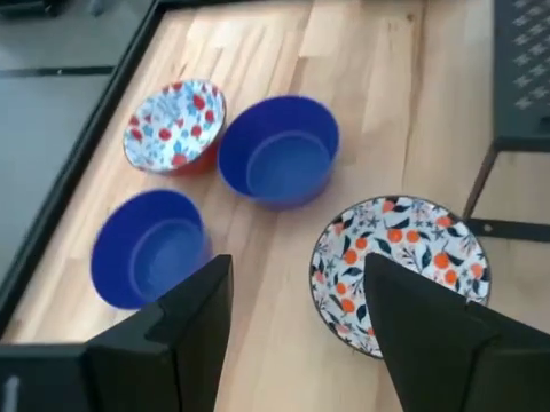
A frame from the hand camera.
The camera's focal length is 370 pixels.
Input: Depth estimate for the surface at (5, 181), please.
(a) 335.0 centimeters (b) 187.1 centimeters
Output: b
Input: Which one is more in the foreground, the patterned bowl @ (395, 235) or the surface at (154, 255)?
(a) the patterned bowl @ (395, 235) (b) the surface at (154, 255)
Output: a
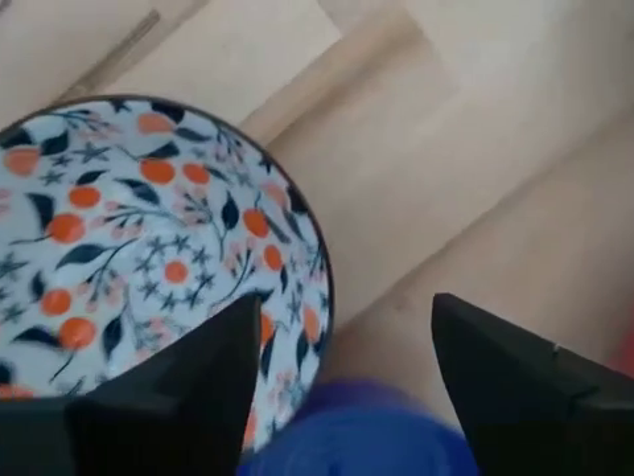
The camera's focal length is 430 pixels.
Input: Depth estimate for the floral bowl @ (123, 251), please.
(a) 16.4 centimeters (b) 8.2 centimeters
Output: a
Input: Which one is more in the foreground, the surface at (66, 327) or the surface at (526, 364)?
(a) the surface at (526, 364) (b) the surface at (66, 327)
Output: a
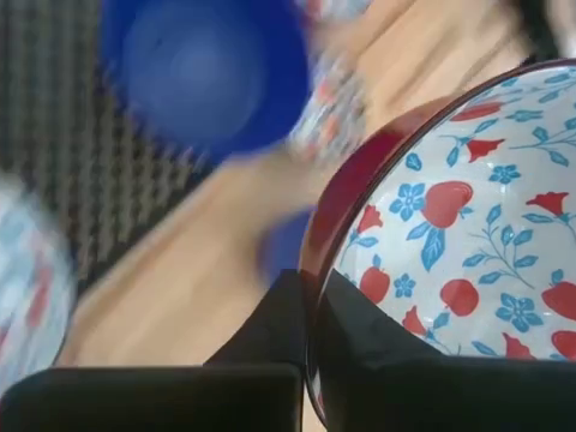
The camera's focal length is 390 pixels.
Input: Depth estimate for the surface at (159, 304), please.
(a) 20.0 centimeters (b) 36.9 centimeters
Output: b
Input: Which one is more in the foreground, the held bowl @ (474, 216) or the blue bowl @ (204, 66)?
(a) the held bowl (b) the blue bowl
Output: a
